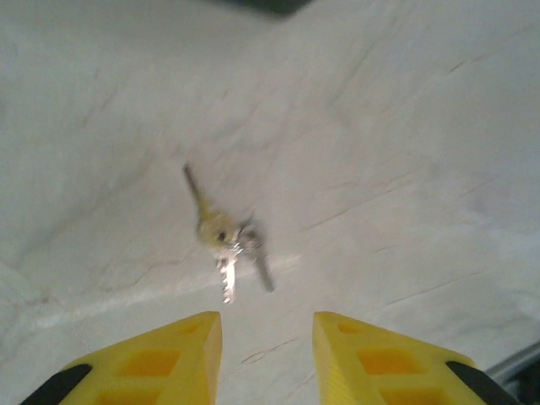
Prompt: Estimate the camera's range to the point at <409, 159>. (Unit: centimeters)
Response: Roughly 19.8 cm

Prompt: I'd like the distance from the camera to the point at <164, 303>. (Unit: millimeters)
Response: Roughly 148 mm

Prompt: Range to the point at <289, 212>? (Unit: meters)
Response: Roughly 0.168 m

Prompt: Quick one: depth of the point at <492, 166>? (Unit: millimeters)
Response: Roughly 234 mm

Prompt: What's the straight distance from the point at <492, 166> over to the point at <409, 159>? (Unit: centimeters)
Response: Roughly 8.3 cm

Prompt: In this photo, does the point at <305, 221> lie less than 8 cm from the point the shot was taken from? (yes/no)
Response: No

